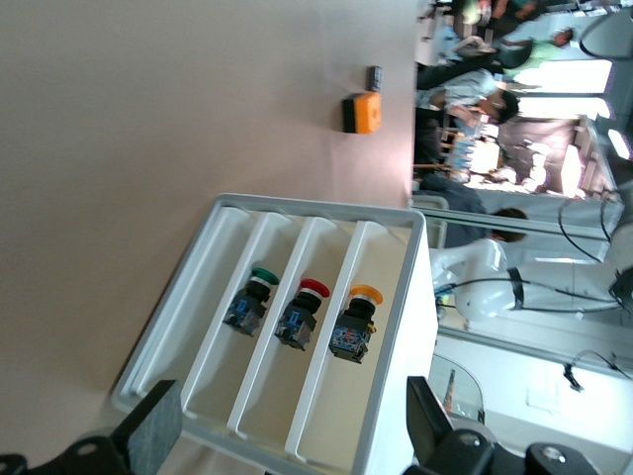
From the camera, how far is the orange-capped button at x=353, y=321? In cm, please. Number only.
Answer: 40.1
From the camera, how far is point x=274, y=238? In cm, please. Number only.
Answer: 50.0
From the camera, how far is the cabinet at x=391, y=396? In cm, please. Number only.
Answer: 35.9
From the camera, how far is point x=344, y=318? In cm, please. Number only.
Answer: 40.4
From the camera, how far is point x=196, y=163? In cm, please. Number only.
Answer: 48.5
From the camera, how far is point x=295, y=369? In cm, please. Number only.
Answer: 42.2
